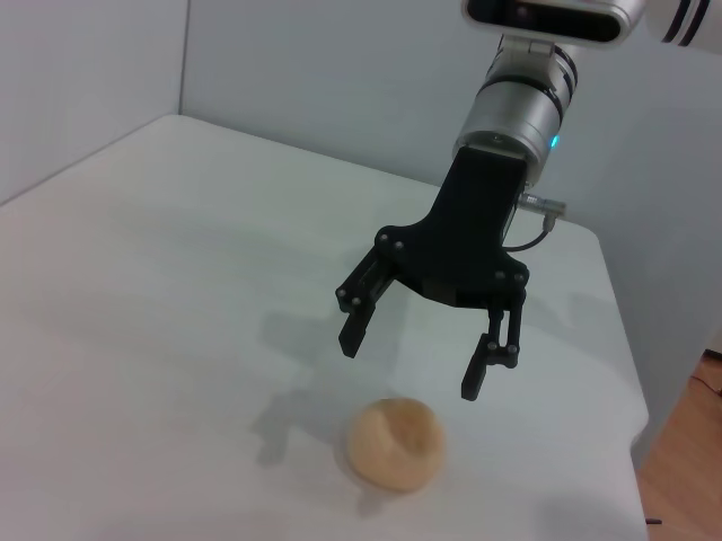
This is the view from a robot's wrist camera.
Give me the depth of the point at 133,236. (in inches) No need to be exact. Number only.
25
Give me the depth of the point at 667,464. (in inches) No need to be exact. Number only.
59
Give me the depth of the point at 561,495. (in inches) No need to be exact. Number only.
18
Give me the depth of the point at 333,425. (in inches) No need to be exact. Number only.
19
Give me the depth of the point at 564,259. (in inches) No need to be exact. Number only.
31
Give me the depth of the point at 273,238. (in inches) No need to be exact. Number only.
27
